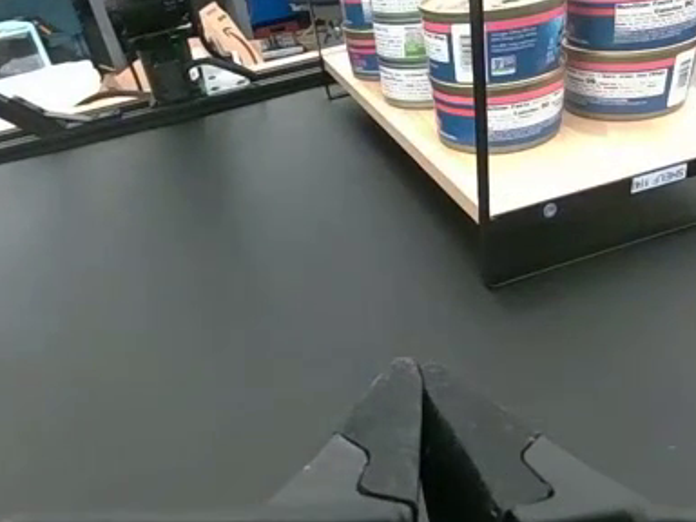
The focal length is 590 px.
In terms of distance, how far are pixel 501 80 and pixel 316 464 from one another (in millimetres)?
308

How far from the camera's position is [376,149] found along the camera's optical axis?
1.680 feet

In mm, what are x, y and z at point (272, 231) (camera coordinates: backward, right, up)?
(-418, -53, 21)

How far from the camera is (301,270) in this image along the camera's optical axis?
0.37 meters

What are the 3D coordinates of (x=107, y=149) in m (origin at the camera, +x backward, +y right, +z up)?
(-0.627, -0.252, 0.117)

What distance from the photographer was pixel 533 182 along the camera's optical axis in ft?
1.05

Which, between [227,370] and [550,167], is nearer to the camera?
[227,370]

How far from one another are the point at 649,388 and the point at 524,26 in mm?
200

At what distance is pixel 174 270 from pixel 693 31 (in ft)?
1.15

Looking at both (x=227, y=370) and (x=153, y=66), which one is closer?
(x=227, y=370)

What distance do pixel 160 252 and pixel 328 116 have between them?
0.26 metres

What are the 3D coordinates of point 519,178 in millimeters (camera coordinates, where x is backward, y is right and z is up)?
(-326, 95, 46)

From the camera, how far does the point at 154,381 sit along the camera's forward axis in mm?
303

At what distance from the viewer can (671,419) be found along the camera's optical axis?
231 millimetres

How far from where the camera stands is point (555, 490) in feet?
0.20

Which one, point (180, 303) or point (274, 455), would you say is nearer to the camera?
point (274, 455)

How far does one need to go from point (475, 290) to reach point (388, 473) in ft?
0.88

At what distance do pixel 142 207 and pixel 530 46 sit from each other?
1.058 feet

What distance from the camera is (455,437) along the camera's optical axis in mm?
74

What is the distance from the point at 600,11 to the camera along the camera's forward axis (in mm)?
343

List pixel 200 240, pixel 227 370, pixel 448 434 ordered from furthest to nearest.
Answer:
pixel 200 240 > pixel 227 370 > pixel 448 434

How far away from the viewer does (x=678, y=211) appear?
0.35 meters

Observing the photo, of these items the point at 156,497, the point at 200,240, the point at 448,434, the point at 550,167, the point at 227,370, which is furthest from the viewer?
the point at 200,240
